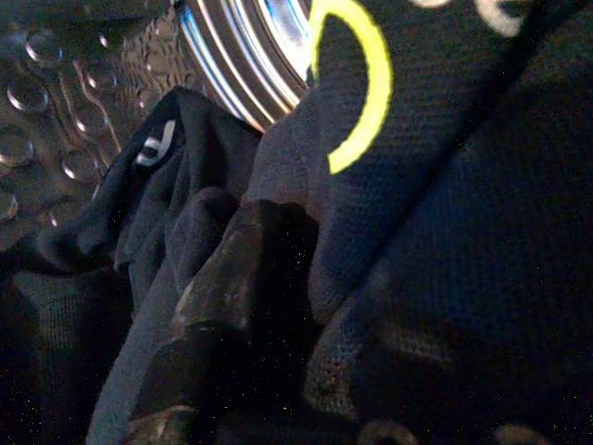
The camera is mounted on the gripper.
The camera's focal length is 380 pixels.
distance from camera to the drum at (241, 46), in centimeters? Roughly 40.5 cm.
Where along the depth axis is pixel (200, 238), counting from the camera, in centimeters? Roughly 10.8 cm.
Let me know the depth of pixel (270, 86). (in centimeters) Roughly 42.3 cm.
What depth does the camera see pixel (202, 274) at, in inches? Roughly 2.6 in.
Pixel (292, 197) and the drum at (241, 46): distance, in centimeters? Roughly 35.2 cm.
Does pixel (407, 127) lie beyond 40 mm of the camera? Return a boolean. True
